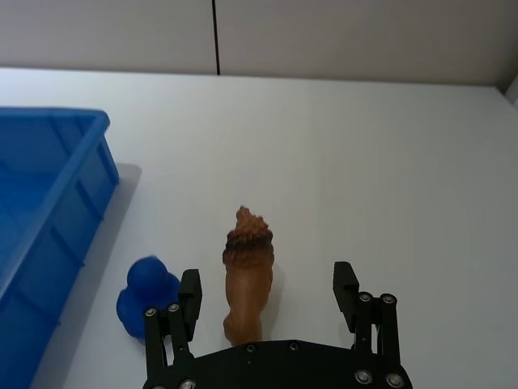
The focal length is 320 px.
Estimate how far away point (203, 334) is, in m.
0.225
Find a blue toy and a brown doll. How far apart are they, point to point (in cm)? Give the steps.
Blue toy: at (154, 287), depth ≈ 20.6 cm
Brown doll: at (248, 250), depth ≈ 20.0 cm
Offset in the image plane ≈ 6.6 cm
Depth offset = 20.6 - 20.0 = 0.6 cm
Straight-line distance = √(offset in the image plane² + depth offset²) = √(6.6² + 0.6²) = 6.6 cm
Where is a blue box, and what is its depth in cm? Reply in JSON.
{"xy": [36, 223], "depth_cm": 20.2}
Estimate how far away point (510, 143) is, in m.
0.388
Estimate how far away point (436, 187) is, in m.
0.333
